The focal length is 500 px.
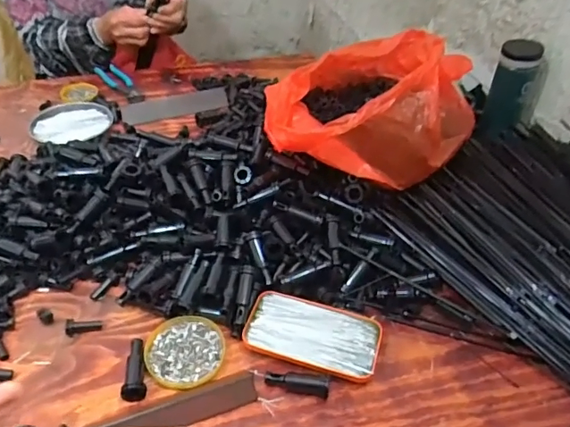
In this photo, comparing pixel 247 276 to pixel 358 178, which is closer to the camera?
pixel 247 276

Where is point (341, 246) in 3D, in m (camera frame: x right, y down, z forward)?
(0.069, 0.040, 0.604)

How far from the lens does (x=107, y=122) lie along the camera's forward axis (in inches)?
35.19

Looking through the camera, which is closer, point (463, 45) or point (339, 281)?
point (339, 281)

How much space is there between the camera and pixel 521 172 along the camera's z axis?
67.8 cm

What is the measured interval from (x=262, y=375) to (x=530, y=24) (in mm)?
705

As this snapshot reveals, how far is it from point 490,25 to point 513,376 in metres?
0.642

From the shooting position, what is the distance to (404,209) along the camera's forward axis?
68.6cm

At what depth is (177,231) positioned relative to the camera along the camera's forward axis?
2.056 ft

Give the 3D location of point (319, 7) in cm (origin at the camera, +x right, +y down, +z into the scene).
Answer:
(11.6, -69.4, 167.5)

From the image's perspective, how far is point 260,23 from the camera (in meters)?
1.920

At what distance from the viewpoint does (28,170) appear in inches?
28.31

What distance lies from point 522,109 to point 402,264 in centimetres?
40.3

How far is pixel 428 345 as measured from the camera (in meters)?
0.560

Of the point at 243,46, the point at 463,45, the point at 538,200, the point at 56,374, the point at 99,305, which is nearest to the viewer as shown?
the point at 56,374

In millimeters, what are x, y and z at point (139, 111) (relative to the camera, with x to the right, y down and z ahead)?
(-267, -188, 915)

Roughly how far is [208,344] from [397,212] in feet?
1.038

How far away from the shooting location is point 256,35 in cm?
194.5

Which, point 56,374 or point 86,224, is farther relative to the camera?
point 86,224

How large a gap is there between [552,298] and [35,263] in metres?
0.609

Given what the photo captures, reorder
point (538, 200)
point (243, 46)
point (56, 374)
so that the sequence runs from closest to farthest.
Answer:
point (56, 374), point (538, 200), point (243, 46)

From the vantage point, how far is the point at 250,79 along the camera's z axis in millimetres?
1011

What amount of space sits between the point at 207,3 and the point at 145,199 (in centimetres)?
140.8
